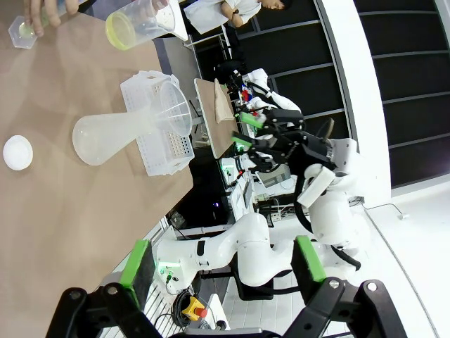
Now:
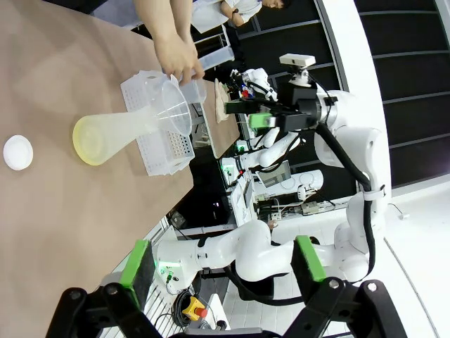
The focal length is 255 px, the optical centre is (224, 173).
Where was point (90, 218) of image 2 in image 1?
[90, 218]
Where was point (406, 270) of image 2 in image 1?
[405, 270]
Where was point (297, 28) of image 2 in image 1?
[296, 28]
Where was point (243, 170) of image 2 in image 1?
[243, 170]
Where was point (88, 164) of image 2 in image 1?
[87, 164]
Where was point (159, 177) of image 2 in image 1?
[158, 177]
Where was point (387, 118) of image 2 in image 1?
[386, 118]
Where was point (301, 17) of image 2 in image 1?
[301, 17]
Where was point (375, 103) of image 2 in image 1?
[375, 104]
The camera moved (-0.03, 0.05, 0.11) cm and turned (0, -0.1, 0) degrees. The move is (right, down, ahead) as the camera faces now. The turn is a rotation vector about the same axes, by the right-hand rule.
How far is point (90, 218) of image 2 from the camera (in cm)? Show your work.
Match in image 1: (90, 218)
Lens distortion: too large to triangulate
Depth by eye ≈ 44.1 cm
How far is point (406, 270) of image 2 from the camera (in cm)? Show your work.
Match in image 1: (405, 270)
Lens distortion: too large to triangulate
Depth by eye ≈ 243.2 cm
